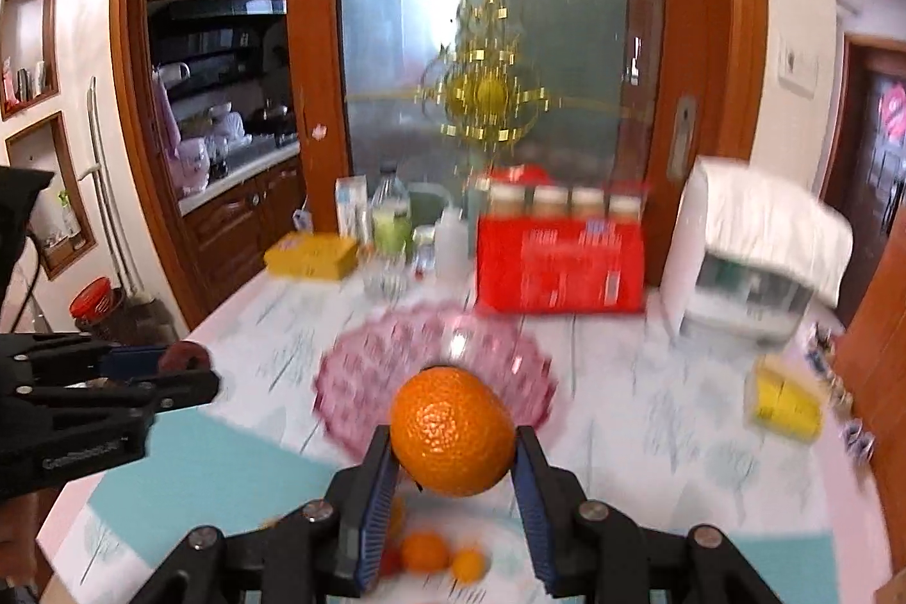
true width of the red package at column 539, row 267: 14.8 cm.
farther of the red package at column 539, row 267 and the white appliance: The red package.
the red package at column 539, row 267 / the white appliance at column 757, row 243 distance: 33.4 cm.
